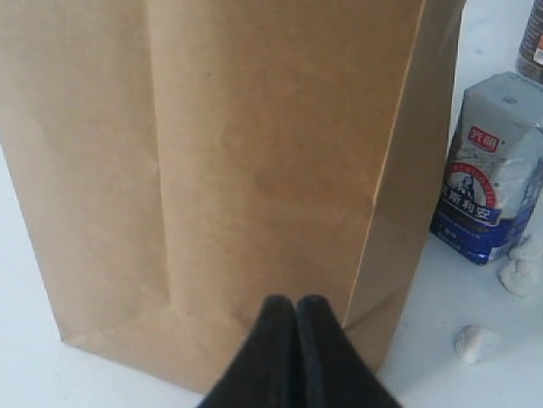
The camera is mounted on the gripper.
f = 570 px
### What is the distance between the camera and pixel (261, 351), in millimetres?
92 mm.

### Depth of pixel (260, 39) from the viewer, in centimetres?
14.8 cm.

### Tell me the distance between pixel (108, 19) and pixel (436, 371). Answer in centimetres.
22.1 cm.

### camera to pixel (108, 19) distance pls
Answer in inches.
6.2 in.

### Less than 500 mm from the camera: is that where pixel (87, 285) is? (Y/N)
Y.

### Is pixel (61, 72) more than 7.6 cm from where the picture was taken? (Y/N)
Y.

